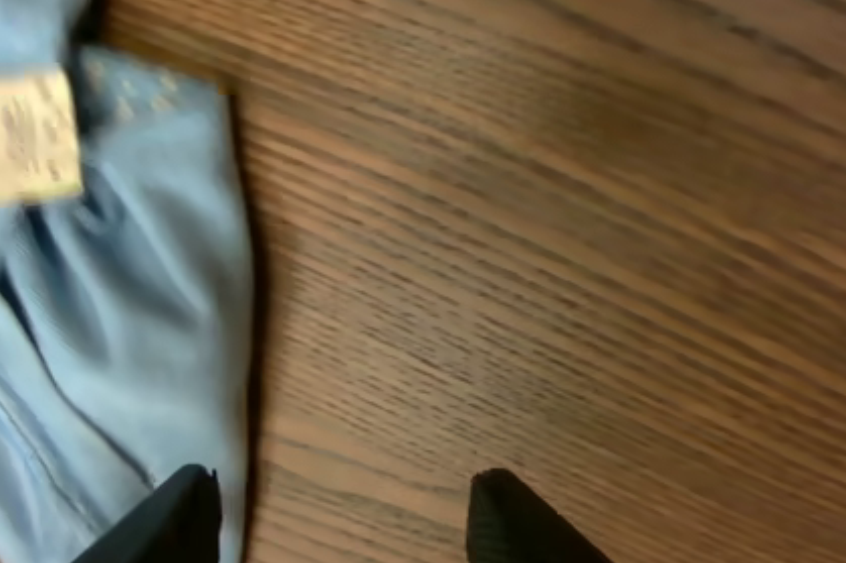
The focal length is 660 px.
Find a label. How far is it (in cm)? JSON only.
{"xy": [9, 111], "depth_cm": 15.7}
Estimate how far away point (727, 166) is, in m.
0.126
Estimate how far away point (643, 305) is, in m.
0.142
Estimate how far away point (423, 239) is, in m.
0.151
